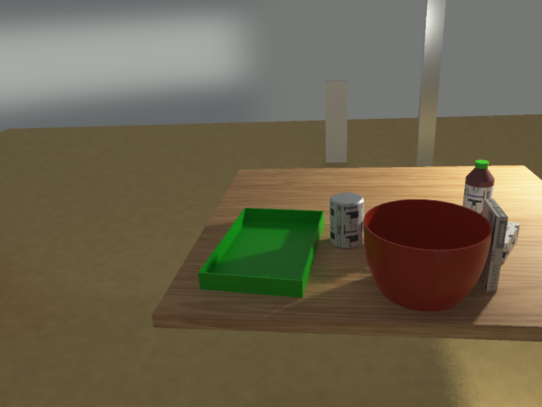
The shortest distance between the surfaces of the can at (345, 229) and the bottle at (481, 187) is 29.6cm.
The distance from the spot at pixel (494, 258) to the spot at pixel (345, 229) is 30.3cm.
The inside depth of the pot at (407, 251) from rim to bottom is 12.8cm.
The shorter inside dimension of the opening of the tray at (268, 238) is 19.8cm.
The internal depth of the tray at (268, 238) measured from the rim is 3.4cm.
